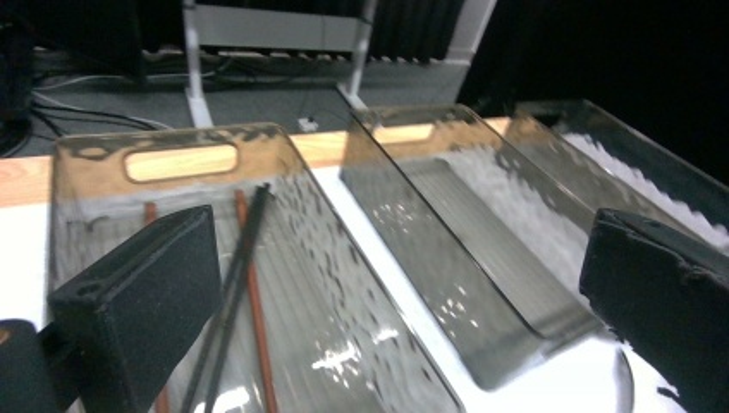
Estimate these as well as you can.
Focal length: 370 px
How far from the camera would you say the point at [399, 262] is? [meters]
Roughly 0.326 m
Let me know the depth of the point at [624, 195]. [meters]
Roughly 0.375 m
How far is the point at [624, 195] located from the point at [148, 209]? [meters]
Roughly 0.449 m
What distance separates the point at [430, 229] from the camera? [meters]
Roughly 0.279 m
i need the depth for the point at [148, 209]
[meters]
Roughly 0.307 m
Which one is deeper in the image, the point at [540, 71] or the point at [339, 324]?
The point at [540, 71]
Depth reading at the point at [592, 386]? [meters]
Roughly 0.282 m
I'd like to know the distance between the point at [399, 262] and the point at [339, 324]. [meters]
Roughly 0.084 m
